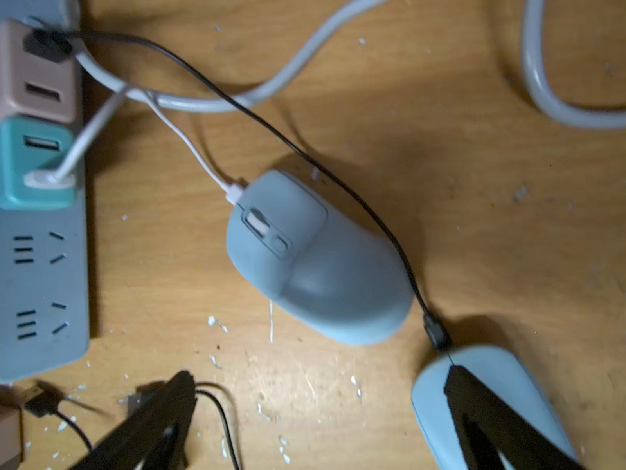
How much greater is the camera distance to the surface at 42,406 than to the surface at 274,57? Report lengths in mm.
36 millimetres
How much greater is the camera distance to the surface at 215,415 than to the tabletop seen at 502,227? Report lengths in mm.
38 millimetres
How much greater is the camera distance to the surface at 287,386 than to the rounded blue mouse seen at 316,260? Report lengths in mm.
41 millimetres
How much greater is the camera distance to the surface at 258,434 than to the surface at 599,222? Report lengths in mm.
41 millimetres
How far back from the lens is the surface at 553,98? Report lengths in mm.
121 millimetres
